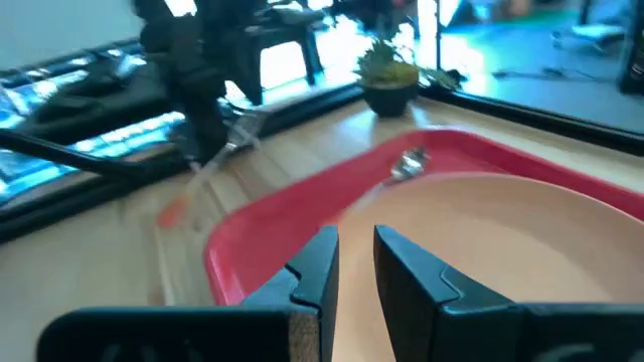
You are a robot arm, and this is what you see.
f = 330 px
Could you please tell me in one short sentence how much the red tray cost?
I'm afraid the photo can't show how much the red tray cost.
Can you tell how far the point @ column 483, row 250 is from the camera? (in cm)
Roughly 28.5 centimetres
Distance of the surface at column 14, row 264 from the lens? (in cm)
Roughly 40.6 centimetres
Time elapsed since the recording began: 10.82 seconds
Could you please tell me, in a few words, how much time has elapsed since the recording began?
10.82 seconds
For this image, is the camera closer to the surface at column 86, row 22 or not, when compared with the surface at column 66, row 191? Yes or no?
No
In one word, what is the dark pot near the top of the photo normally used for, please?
Planting
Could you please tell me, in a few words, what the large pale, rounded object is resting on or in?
In the red tray
